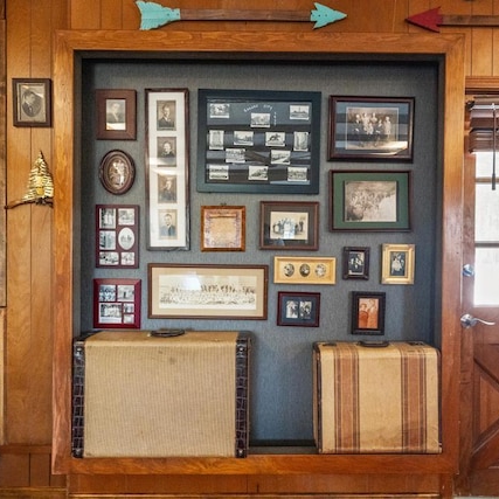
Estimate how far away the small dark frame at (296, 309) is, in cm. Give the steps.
Endpoints: (277, 309), (320, 309)
Real size ≈ 20.6 cm
Size in pixels = 320 - 277 = 43 px
Focal length ≈ 420 px
Distance from the camera = focal length × real size / size in pixels = 420 × 20.6 / 43 = 201.2 cm
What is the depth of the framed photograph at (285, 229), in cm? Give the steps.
Endpoints: (259, 225), (319, 225)
Real size ≈ 28.5 cm
Size in pixels = 319 - 259 = 60 px
Distance from the camera = focal length × real size / size in pixels = 420 × 28.5 / 60 = 199.5 cm
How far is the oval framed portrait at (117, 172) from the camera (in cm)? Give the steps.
Endpoints: (117, 149), (117, 195)
Real size ≈ 21.8 cm
Size in pixels = 195 - 149 = 46 px
Distance from the camera = focal length × real size / size in pixels = 420 × 21.8 / 46 = 199.0 cm
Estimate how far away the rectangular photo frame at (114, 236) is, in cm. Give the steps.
Endpoints: (117, 204), (117, 268)
Real size ≈ 30.2 cm
Size in pixels = 268 - 204 = 64 px
Distance from the camera = focal length × real size / size in pixels = 420 × 30.2 / 64 = 198.2 cm
